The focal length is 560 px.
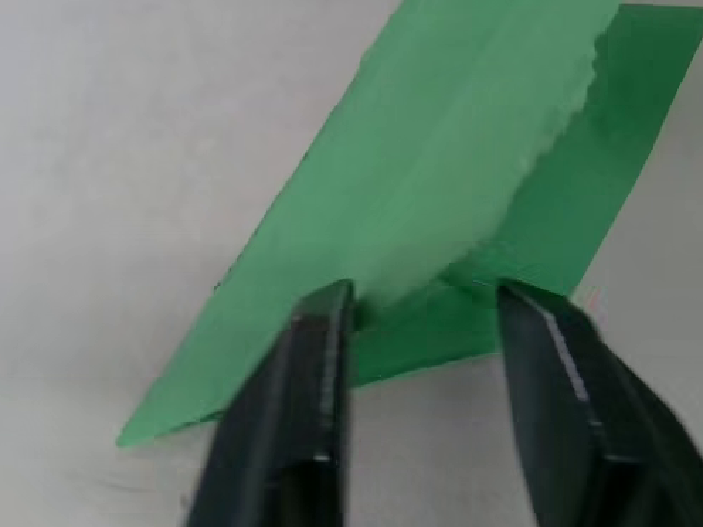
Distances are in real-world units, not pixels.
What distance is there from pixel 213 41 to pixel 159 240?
6.5 cm

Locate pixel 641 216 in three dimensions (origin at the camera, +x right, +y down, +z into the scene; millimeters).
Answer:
(63, -10, 117)

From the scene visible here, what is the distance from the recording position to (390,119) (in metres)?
0.137

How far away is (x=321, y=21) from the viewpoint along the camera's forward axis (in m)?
0.161

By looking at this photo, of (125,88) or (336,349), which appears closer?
(336,349)

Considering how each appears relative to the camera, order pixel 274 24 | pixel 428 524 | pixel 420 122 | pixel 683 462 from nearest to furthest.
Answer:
pixel 683 462 < pixel 428 524 < pixel 420 122 < pixel 274 24

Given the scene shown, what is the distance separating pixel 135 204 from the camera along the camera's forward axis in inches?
6.27

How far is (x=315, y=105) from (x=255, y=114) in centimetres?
1.8

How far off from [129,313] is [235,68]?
76 mm

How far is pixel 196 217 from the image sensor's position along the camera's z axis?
0.151 m

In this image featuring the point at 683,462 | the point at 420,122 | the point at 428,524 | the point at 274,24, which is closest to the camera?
the point at 683,462

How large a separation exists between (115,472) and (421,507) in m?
0.076

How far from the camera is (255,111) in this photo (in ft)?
0.517

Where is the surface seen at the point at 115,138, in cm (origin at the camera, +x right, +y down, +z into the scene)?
(-7.1, -3.8, 17.1)

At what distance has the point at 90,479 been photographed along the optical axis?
132 mm

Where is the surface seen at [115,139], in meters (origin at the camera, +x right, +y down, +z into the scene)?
(-0.071, -0.037, 0.171)

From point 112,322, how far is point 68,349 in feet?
0.046

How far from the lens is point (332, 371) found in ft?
0.227

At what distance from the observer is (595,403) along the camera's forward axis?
0.064 meters

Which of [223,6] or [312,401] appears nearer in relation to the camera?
[312,401]

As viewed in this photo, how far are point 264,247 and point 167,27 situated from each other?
9.0 centimetres

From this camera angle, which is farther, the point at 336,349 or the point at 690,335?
the point at 690,335

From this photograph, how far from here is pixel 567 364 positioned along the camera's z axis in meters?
0.069
